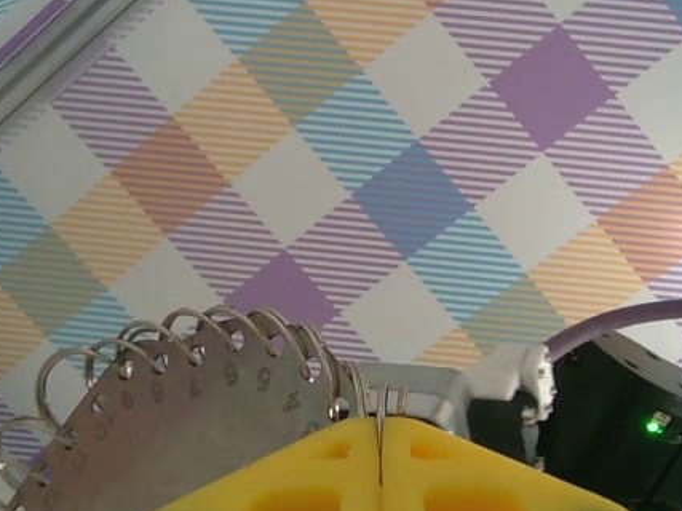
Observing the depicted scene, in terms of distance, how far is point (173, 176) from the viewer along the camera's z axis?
645mm

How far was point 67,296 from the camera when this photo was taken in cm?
68.3

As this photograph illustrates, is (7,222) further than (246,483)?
Yes

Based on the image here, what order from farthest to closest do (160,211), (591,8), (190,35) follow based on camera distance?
(160,211), (190,35), (591,8)

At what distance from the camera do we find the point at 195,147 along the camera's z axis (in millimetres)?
637

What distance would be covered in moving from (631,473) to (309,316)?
1.483ft

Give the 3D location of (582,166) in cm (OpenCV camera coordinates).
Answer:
(24.0, -8.8, 60.6)

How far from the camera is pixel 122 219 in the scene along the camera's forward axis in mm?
660

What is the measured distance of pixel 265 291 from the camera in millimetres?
665

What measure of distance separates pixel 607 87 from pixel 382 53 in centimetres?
22.2

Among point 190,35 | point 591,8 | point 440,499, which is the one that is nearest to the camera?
point 440,499

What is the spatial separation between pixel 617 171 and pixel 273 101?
1.143 feet

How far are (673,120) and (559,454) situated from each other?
1.520ft

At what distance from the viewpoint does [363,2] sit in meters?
0.591

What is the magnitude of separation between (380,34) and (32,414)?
553 mm

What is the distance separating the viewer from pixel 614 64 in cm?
58.0

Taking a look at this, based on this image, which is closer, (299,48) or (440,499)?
(440,499)

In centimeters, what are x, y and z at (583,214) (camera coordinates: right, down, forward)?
(24.5, -4.1, 61.7)

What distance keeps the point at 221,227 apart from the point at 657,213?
0.442 meters

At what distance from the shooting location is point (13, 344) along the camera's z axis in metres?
0.700

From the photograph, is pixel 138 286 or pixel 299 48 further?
pixel 138 286

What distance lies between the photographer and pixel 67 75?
627 millimetres

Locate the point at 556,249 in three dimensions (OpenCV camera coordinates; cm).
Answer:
(22.0, -0.6, 62.7)
